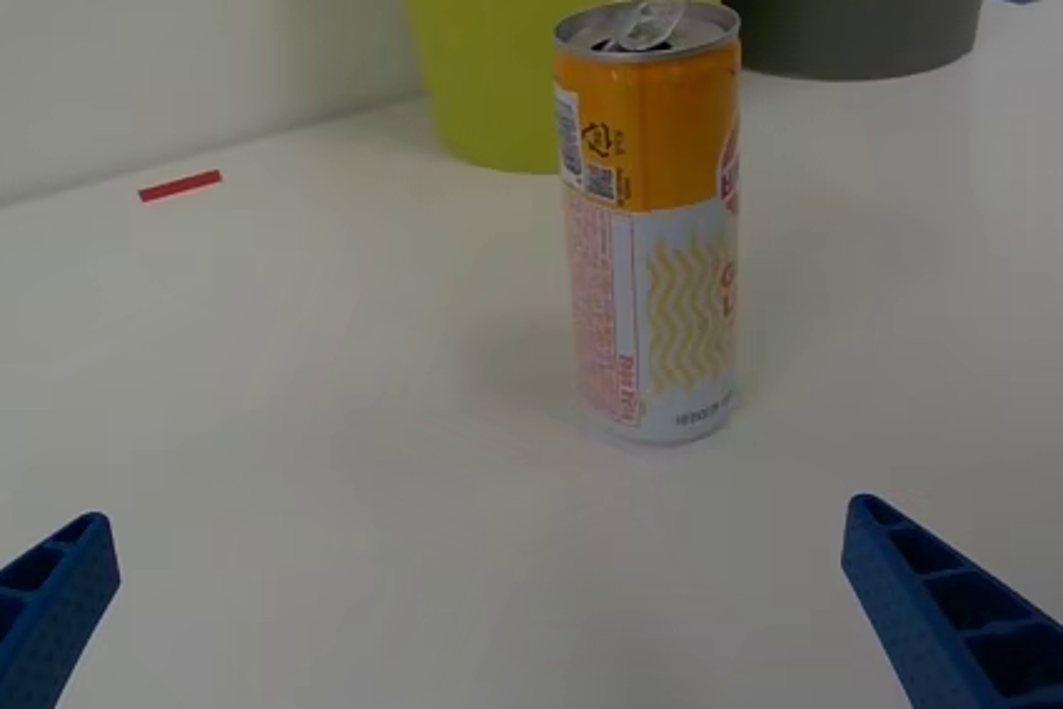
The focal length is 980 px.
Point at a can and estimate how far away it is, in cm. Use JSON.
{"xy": [647, 118], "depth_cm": 26.1}
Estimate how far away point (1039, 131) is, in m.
0.493
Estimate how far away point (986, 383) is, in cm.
32.5
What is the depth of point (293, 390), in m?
0.372
